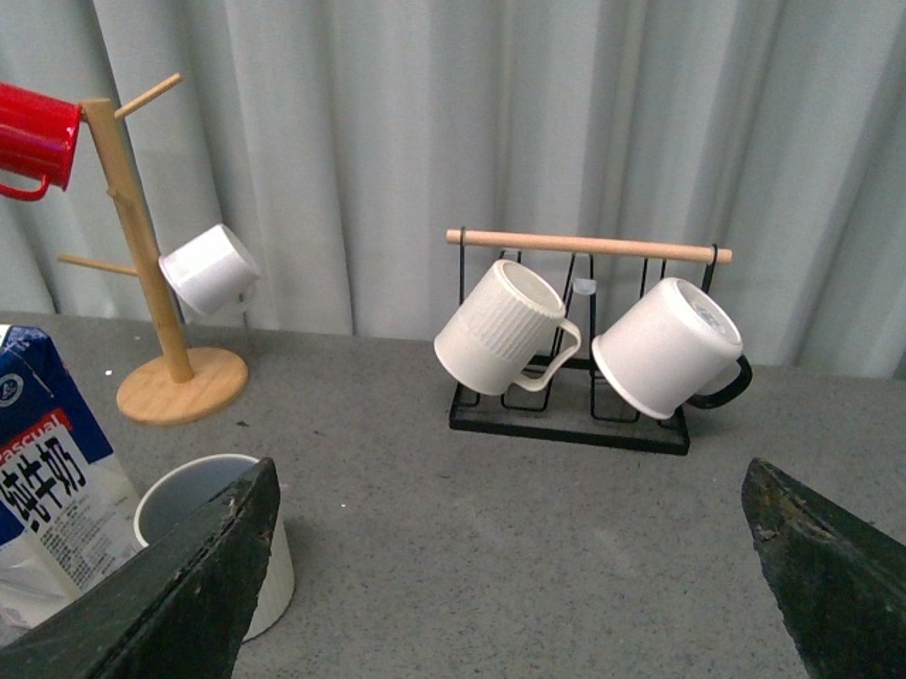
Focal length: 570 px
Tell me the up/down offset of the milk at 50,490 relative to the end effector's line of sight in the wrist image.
down 5.8 inches
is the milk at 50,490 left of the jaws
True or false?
true
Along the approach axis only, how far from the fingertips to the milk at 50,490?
5.6 inches
